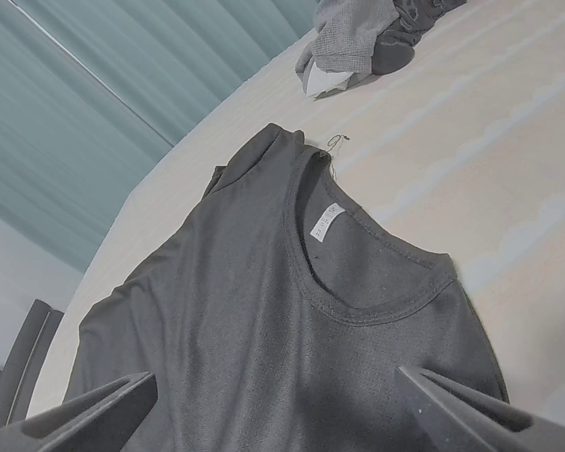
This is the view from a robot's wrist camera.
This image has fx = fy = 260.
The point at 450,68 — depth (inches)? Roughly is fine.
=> 9in
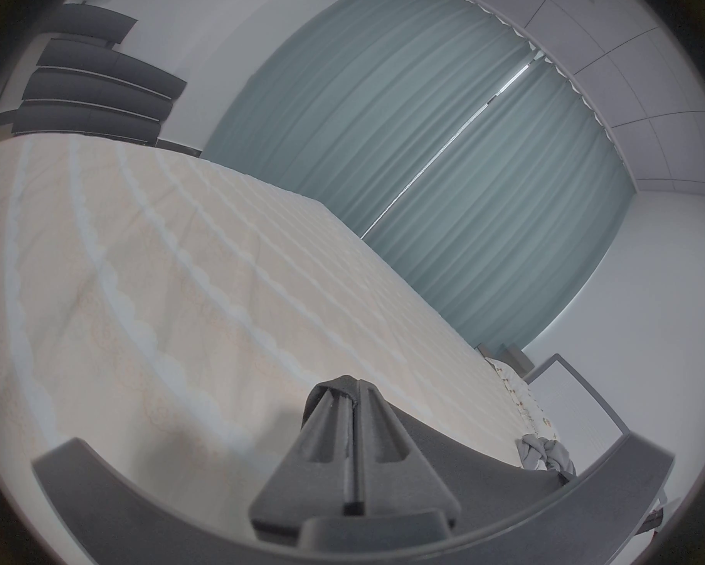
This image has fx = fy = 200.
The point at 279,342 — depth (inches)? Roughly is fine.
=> 7in
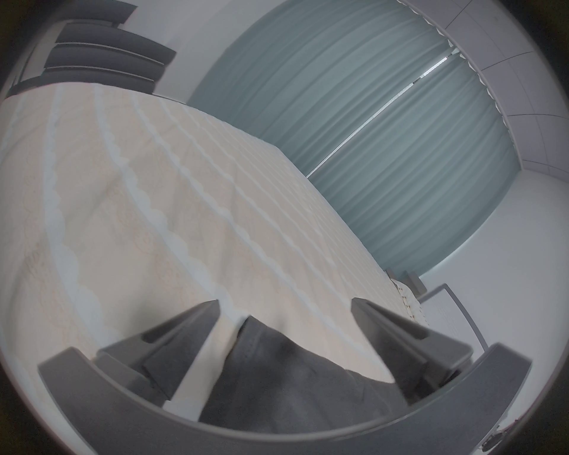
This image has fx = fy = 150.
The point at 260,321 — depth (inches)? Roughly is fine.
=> 5in
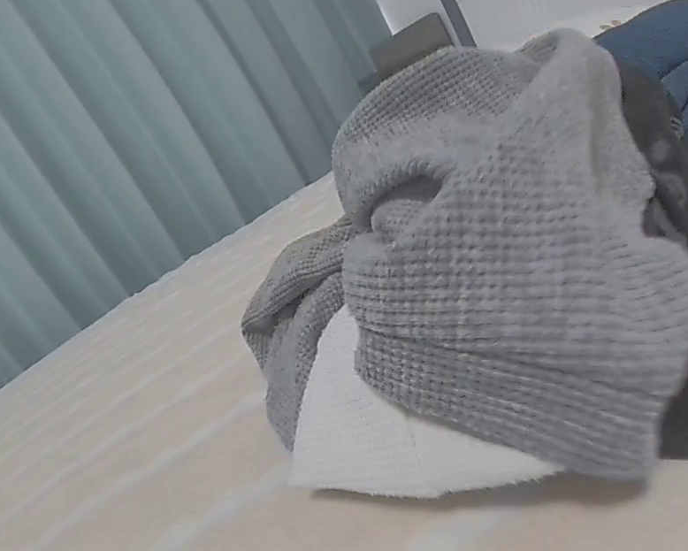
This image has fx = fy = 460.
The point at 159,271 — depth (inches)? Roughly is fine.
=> 50in
